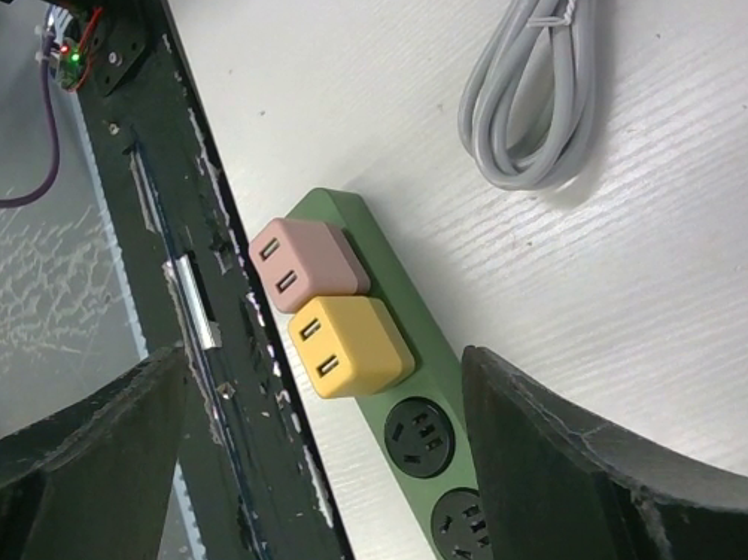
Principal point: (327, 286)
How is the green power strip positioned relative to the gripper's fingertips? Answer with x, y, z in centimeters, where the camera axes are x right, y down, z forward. (0.2, -5.8, 18.1)
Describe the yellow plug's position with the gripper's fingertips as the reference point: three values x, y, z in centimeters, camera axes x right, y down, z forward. (0.9, 0.4, 11.7)
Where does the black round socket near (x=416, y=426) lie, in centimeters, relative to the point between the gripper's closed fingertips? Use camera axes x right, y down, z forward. (4.2, 4.7, 14.2)
